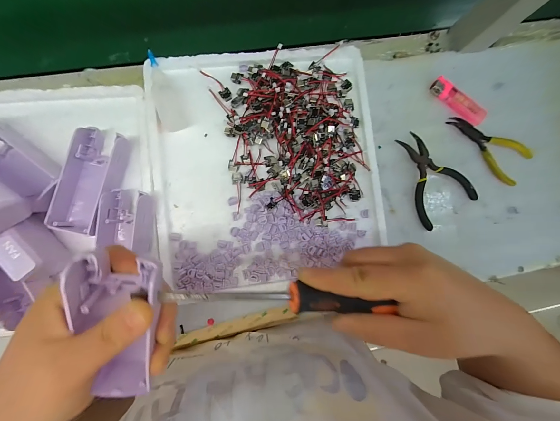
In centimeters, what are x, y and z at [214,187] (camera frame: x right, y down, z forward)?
(-7.6, -2.7, 27.9)

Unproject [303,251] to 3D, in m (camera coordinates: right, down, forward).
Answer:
(0.027, 0.047, 0.276)

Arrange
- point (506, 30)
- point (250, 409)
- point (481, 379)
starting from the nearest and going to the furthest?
1. point (250, 409)
2. point (481, 379)
3. point (506, 30)

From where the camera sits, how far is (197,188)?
0.278 metres

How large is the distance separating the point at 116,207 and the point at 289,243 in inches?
7.47

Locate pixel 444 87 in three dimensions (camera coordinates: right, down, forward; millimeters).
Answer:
(210, -156, 309)

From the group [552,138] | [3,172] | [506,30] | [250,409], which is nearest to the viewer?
[250,409]

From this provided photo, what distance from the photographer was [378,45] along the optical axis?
0.323m

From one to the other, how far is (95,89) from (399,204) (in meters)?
0.379

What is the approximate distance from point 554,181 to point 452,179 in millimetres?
162

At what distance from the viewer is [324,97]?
0.289 m

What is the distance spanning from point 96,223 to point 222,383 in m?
0.189

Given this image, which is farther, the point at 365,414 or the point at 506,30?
the point at 506,30

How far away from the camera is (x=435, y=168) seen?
302 millimetres

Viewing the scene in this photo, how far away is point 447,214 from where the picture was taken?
312 mm

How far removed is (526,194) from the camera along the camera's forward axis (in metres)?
0.366

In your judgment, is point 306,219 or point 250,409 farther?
point 306,219

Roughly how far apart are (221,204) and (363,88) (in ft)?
0.710

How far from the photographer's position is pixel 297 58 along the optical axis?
0.287 m

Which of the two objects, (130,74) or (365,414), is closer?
(365,414)

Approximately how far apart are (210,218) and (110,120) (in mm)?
156

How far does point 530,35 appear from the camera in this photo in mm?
337

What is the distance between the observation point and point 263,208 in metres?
0.272
